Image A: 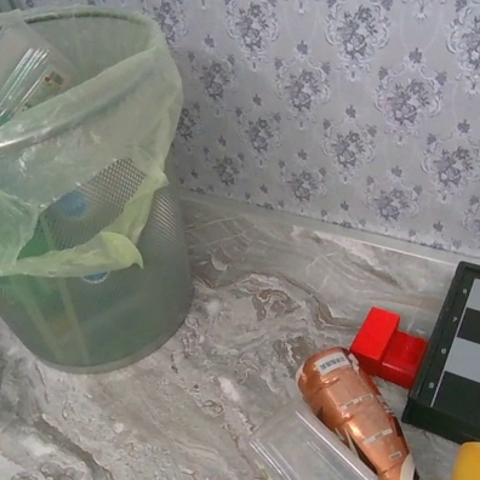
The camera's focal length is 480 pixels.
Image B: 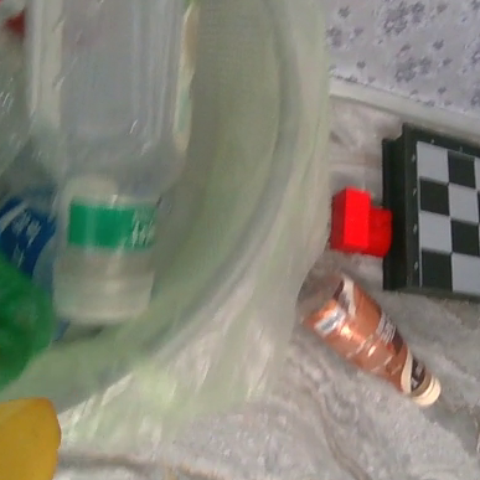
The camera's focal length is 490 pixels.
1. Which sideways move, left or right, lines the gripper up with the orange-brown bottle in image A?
Right.
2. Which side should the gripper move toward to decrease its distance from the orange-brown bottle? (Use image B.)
Right.
